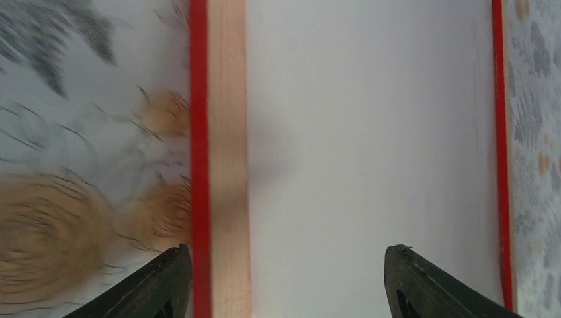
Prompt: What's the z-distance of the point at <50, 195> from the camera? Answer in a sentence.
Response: It's roughly 3.5in from the lens.

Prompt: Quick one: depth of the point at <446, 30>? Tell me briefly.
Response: Estimated at 10.3in.

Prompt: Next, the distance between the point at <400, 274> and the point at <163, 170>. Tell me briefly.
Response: ~3.5in

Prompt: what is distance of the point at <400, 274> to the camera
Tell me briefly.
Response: 3.2in from the camera.

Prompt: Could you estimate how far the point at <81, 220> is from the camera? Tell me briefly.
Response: Around 3.7in.

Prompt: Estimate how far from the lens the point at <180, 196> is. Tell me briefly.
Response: Roughly 4.5in from the viewpoint.

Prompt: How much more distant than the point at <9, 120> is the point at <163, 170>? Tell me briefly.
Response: Roughly 1.0in farther from the camera.

